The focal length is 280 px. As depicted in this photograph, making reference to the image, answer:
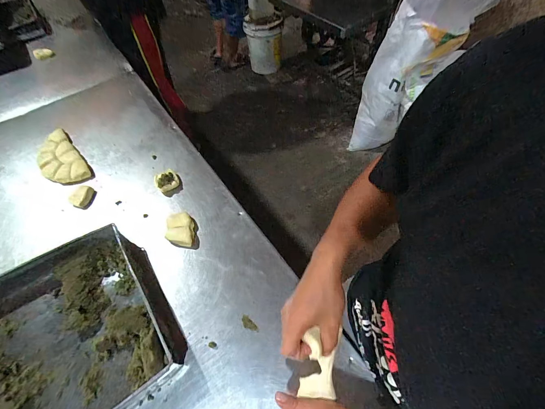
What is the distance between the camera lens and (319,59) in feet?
7.580

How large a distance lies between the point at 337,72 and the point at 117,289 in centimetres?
192.3

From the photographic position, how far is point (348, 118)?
6.299 ft

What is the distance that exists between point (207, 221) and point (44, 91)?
35.61 inches

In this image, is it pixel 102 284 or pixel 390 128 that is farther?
pixel 390 128

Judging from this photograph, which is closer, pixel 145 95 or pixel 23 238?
pixel 23 238

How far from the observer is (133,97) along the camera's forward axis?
1026mm

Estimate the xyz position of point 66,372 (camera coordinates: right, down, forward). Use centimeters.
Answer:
(-39.1, 31.8, 52.8)

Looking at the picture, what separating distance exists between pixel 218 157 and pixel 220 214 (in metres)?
0.966

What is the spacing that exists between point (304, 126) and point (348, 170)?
1.511ft

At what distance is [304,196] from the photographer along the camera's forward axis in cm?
164.3

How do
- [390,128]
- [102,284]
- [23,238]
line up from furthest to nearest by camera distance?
[390,128] → [23,238] → [102,284]

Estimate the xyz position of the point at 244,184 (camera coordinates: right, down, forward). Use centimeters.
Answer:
(-16.2, -11.7, 161.4)

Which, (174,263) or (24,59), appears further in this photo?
(24,59)

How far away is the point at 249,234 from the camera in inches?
26.70

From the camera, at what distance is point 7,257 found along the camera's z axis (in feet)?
2.212

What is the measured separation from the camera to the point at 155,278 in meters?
0.622

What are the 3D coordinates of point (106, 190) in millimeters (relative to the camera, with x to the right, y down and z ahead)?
(-460, -39, 773)

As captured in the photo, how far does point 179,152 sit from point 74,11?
1.064 meters

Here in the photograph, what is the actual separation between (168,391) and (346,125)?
1.819 m

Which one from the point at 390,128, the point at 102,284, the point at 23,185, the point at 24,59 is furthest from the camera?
the point at 390,128

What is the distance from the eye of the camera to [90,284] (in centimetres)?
59.0

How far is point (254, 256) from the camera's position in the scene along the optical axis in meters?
0.645
